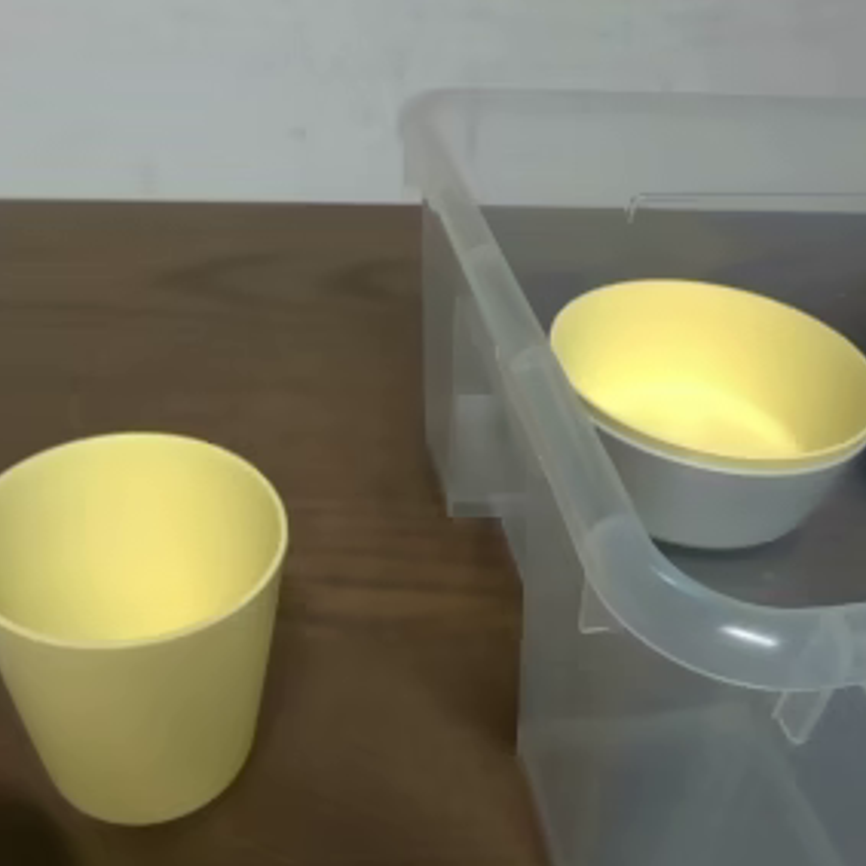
Measured across, the yellow cup at (120, 543) comes to 3 inches.
The container at (732, 671) lies at a distance from the yellow cup at (120, 543) of about 7 inches.
Measured end to end, the yellow cup at (120, 543) is approximately 4 inches.
The range from the camera to the yellow cup at (120, 543) is 11 inches.
